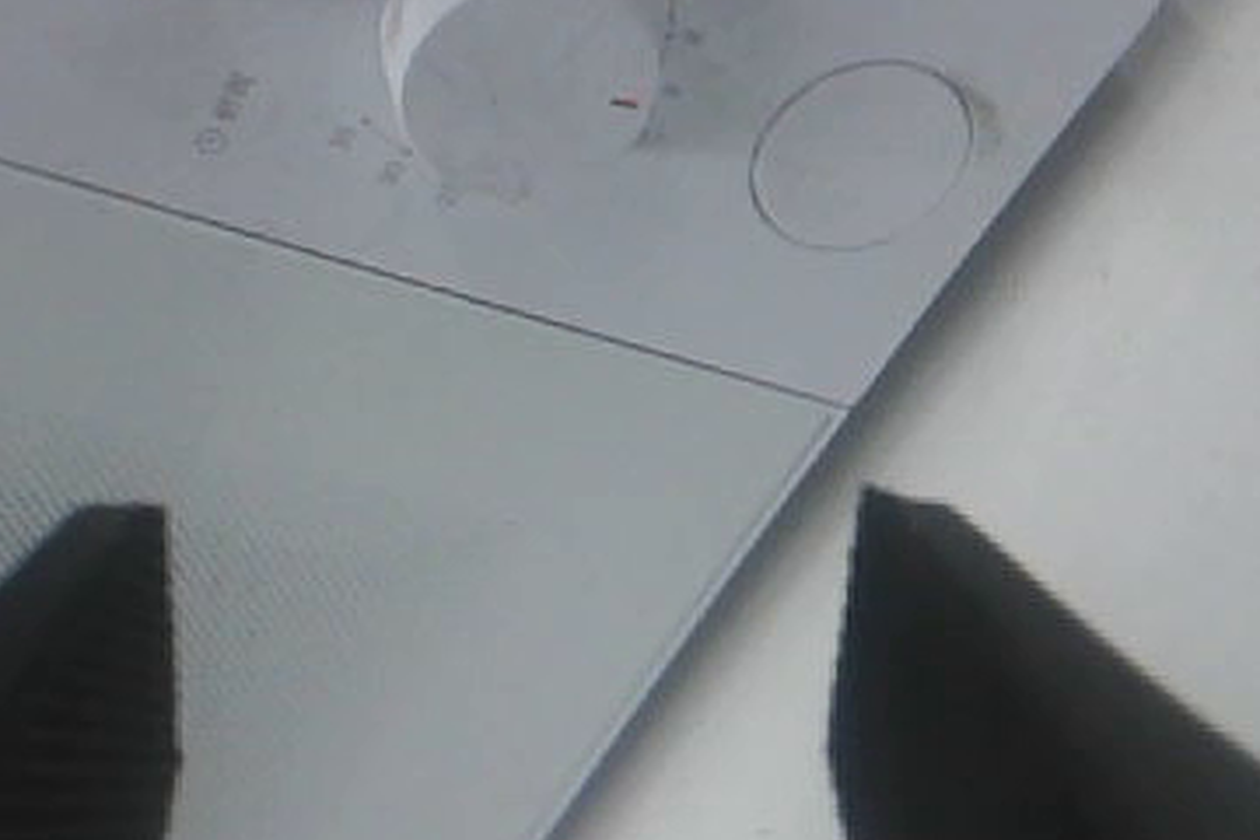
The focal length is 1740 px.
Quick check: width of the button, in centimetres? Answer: 3
